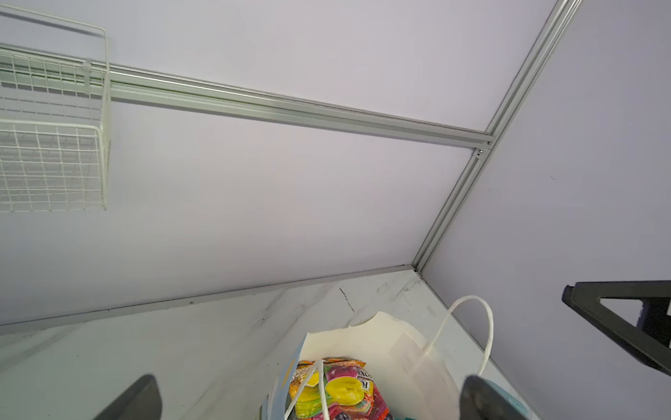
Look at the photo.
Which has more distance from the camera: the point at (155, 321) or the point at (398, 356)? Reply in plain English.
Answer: For the point at (398, 356) versus the point at (155, 321), the deeper object is the point at (155, 321).
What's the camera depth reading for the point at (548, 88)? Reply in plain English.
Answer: The range from the camera to the point at (548, 88) is 28.8 in.
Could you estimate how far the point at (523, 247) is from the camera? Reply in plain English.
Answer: The camera sees the point at (523, 247) at a depth of 30.9 in.
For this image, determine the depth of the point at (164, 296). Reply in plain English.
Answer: The point at (164, 296) sits 24.2 in from the camera.
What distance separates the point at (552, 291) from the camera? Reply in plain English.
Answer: The camera depth at the point at (552, 291) is 29.1 in.
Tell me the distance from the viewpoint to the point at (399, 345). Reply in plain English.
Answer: The image puts the point at (399, 345) at a depth of 16.0 in.
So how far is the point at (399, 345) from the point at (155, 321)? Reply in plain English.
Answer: The vector from the point at (399, 345) to the point at (155, 321) has a length of 17.3 in.
